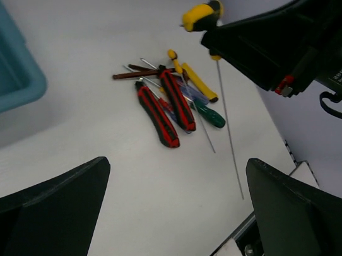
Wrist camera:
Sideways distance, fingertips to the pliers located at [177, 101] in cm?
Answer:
Maybe 1.6cm left.
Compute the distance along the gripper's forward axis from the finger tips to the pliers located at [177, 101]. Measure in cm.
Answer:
30.6cm forward.
